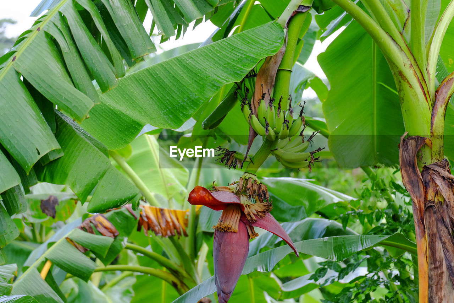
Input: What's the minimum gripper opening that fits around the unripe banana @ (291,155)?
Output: 0.1 feet
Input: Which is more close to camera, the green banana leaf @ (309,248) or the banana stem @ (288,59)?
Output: the banana stem
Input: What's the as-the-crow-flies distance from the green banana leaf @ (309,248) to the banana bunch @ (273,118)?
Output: 2.1 feet
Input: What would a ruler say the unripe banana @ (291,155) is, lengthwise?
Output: 0.4 feet
